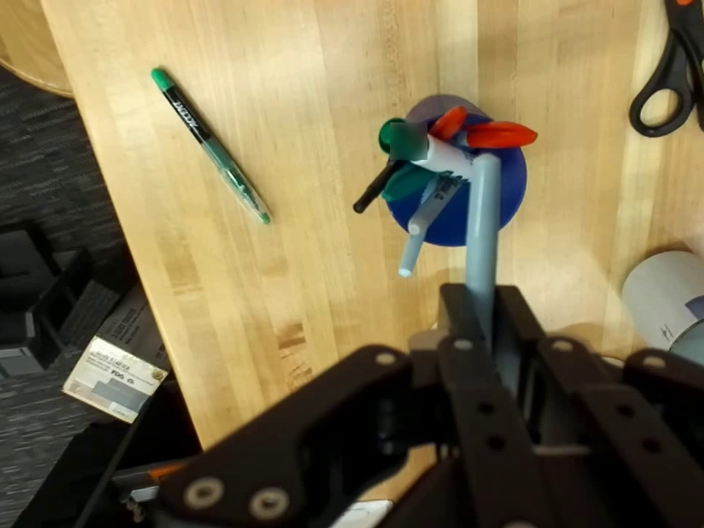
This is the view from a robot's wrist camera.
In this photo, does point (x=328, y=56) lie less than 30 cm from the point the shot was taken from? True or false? false
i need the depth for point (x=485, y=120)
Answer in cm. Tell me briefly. The z-distance from the camera to point (x=485, y=120) is 30.4 cm.
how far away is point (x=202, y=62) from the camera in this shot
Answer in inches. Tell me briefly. The range from the camera to point (x=202, y=62) is 15.1 in.
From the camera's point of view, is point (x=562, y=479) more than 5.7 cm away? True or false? true
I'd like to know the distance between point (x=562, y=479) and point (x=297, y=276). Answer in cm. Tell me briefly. Going straight from point (x=562, y=479) to point (x=297, y=276) covers 38.2 cm.
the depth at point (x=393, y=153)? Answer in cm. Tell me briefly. The camera sees point (x=393, y=153) at a depth of 25.0 cm.
